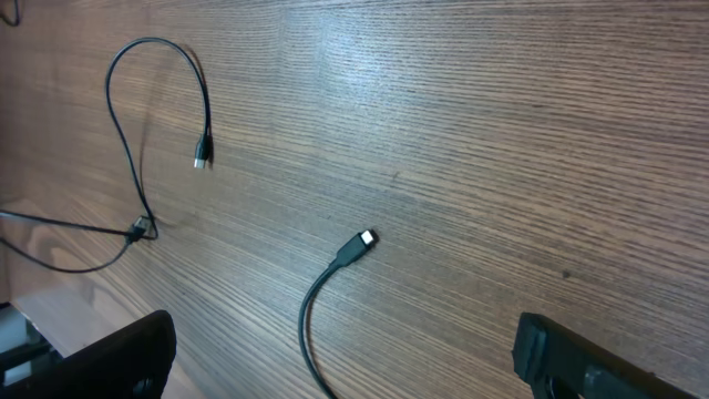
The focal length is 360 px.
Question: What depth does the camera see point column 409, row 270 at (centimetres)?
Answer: 21.8

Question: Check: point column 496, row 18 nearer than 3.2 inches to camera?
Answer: No.

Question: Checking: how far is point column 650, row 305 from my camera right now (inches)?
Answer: 6.2

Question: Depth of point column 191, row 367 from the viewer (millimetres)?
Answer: 367

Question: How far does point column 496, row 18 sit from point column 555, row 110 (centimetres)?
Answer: 5.3

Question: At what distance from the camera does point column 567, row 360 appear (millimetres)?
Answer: 76

